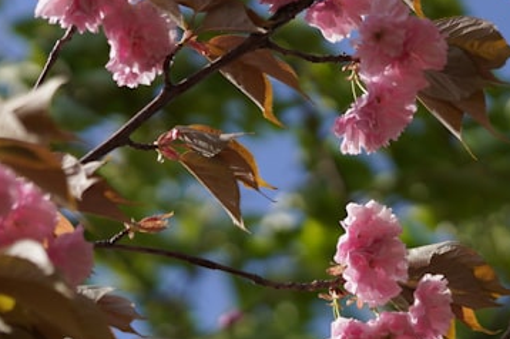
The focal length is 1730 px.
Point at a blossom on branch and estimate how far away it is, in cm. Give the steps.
Location: (389, 73)
Edge pixels: (362, 153), (408, 6)
Span in the image = sqrt((408 - 362)^2 + (153 - 6)^2) = 154 px
Actual span ≈ 7.4 cm
Distance = focal length * actual span / span in the image = 1730 * 7.4 / 154 = 83.1 cm
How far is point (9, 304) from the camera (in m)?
0.698
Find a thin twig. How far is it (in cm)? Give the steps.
Location: (221, 268)
Edge pixels: (96, 242), (332, 288)
Span in the image = sqrt((332 - 96)^2 + (288 - 242)^2) = 240 px
Actual span ≈ 12.1 cm
Distance = focal length * actual span / span in the image = 1730 * 12.1 / 240 = 87.2 cm
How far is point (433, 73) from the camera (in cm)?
83.9
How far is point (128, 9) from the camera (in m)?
0.853
